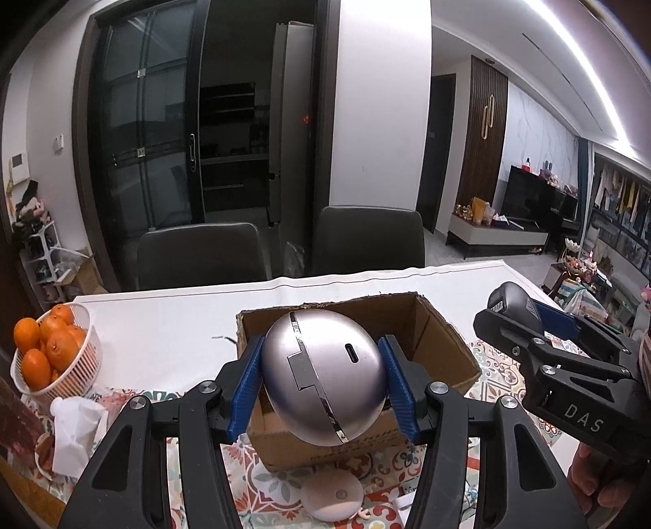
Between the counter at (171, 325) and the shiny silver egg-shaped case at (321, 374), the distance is 18.6 in.
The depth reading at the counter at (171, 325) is 17.2 in.
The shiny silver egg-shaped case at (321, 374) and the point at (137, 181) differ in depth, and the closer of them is the shiny silver egg-shaped case at (321, 374).
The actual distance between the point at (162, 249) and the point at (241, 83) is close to 116.2 in.
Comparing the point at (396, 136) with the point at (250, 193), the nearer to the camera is the point at (396, 136).
